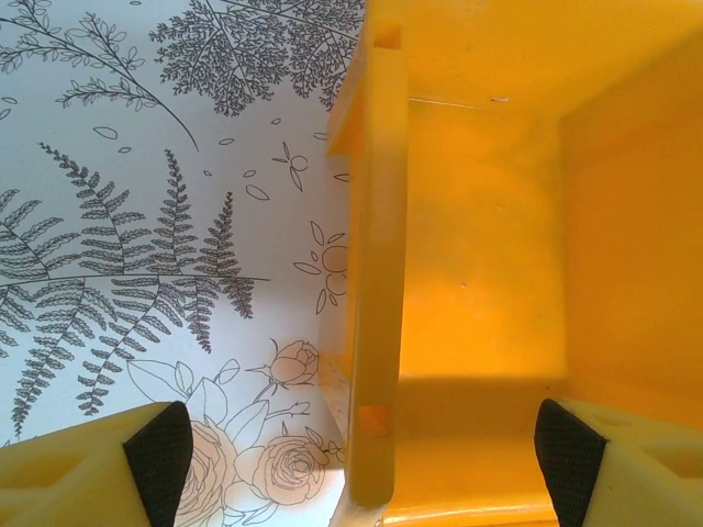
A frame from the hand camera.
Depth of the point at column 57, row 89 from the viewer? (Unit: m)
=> Maybe 0.158 m.
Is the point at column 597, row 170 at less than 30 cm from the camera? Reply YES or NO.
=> YES.
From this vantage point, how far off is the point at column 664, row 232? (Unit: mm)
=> That's 145 mm.
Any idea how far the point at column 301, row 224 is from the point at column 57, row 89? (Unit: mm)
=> The distance is about 103 mm.
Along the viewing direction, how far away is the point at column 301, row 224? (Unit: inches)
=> The point at column 301, row 224 sits about 6.8 in away.
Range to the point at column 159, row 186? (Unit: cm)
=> 16.3 cm, roughly.
